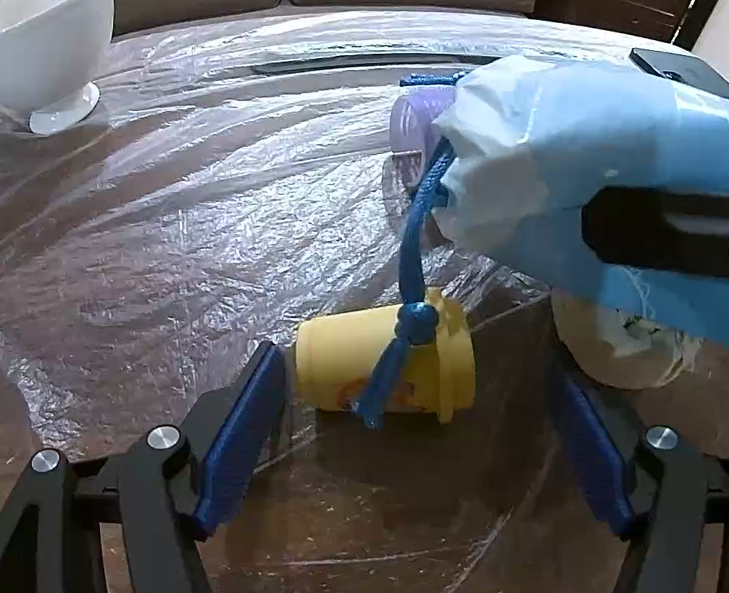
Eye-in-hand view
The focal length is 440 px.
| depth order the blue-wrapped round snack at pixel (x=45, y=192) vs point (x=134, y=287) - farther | not in view |
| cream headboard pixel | cream headboard not visible |
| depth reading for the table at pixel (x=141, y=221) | 15.3 cm |
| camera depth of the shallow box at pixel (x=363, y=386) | not found |
